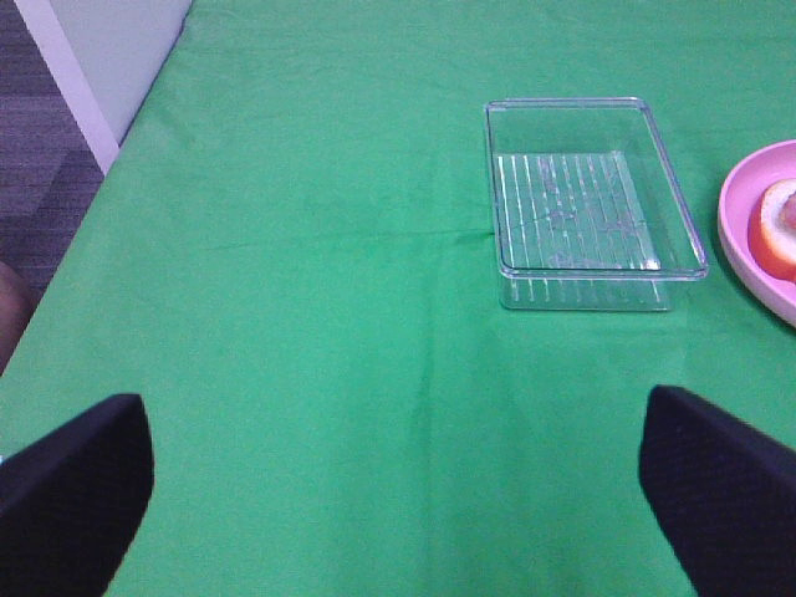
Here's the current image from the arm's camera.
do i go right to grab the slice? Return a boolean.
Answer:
true
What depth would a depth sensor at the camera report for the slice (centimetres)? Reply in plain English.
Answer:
I'd estimate 45.1 cm.
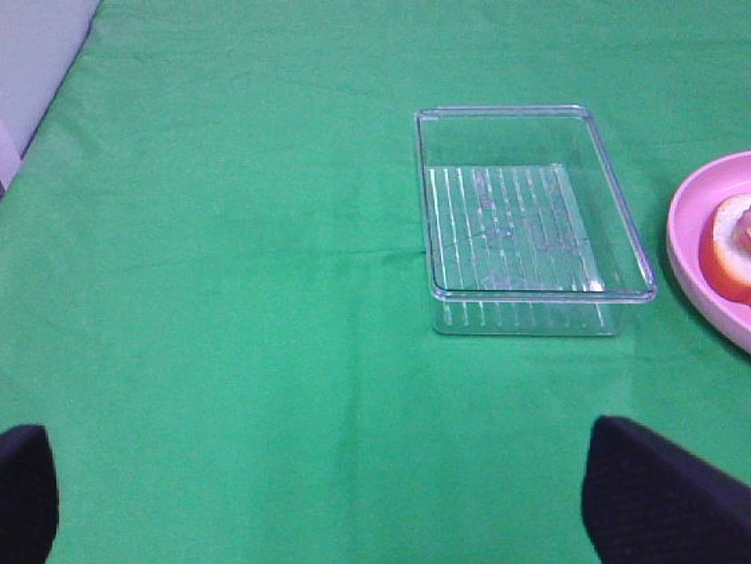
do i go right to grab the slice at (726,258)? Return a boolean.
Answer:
true
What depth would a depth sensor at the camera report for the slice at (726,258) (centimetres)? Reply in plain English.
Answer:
I'd estimate 44.7 cm.
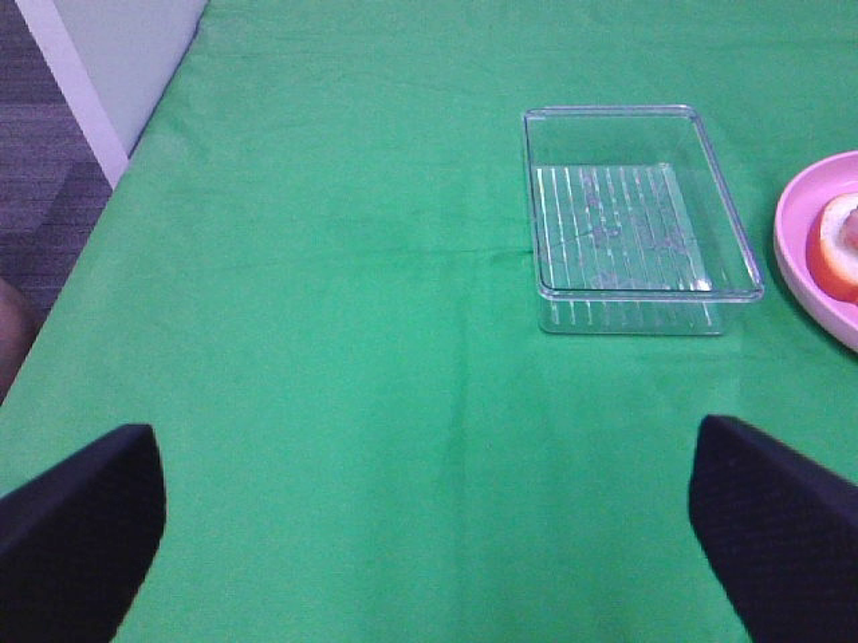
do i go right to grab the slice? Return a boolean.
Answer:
true
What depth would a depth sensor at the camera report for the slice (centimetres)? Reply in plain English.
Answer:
I'd estimate 45.5 cm.
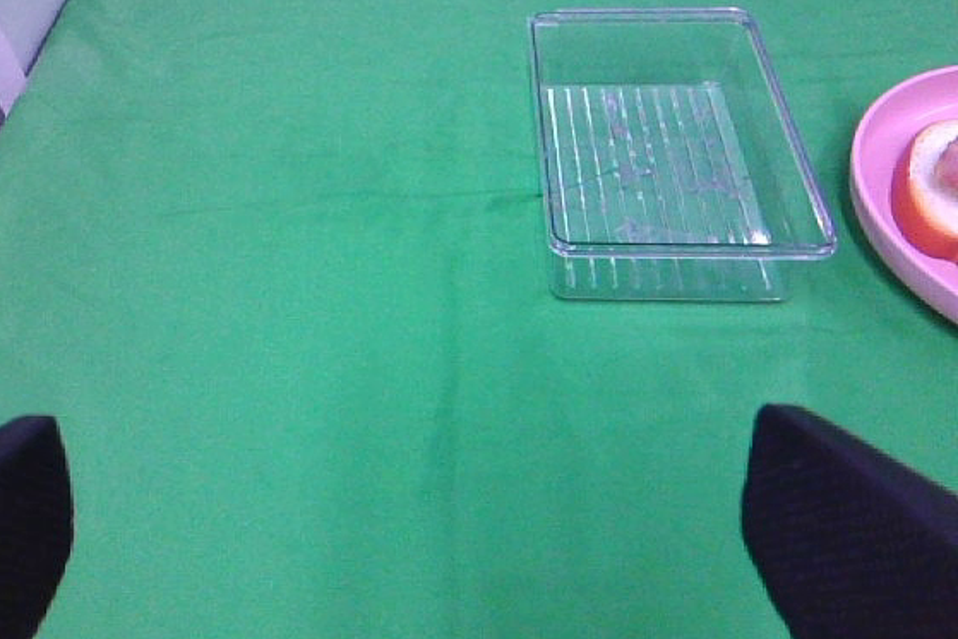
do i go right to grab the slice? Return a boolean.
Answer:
true
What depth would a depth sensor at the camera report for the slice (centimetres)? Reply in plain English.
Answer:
I'd estimate 45.7 cm.
